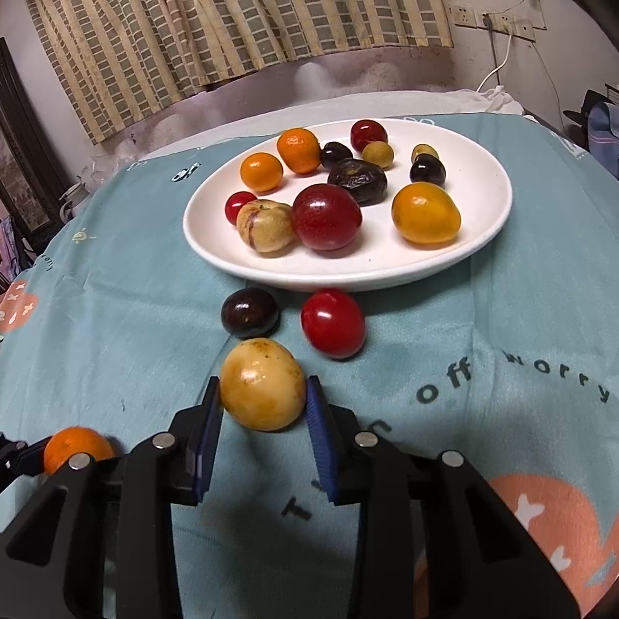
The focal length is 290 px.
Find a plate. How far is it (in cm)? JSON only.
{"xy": [379, 258], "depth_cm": 16.1}
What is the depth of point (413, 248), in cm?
15.7
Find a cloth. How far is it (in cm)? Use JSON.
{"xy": [514, 360], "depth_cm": 9.7}
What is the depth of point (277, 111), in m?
0.493
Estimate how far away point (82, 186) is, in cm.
85.3
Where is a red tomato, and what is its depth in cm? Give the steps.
Pixel: (332, 316)
Edge pixels: (315, 293), (352, 355)
Size in the image = √((352 − 315)² + (355 − 293)²) = 72 px
True size ≈ 3.3 cm
Depth = focal length × true size ÷ size in the image = 290 × 3.3 ÷ 72 = 13.3 cm
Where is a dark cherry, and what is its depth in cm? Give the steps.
Pixel: (250, 312)
Edge pixels: (221, 317), (278, 308)
Size in the image = √((278 − 221)² + (317 − 308)²) = 58 px
True size ≈ 3.1 cm
Depth = focal length × true size ÷ size in the image = 290 × 3.1 ÷ 58 = 15.5 cm
